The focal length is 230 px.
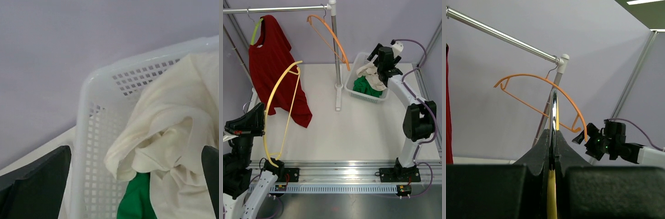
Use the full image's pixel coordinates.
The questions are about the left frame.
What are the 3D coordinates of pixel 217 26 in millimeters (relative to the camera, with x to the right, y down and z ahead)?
(184, -143, 378)

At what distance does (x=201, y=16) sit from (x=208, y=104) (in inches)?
7.41

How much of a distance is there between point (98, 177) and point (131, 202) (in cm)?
6.3

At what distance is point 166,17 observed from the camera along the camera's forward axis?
1.109 feet

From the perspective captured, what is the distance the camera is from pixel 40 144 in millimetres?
531

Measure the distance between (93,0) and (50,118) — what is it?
247 millimetres

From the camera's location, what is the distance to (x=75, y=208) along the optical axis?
304 millimetres

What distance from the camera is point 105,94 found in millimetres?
395

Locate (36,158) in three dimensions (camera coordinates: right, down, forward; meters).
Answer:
(-0.158, 0.107, 0.520)

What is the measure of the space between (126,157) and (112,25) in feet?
0.599

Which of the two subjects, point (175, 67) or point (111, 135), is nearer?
point (175, 67)

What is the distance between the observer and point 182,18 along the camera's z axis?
1.134 ft

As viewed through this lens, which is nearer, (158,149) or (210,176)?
(210,176)

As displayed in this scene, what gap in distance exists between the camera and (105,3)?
29.6 centimetres

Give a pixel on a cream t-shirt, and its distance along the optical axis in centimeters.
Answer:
[212, 107], 23.1 centimeters

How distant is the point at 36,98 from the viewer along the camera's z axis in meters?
0.403

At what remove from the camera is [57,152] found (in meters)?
0.135

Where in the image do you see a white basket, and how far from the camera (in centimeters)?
(84,113), 36.3 centimeters

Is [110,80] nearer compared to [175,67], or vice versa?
[175,67]
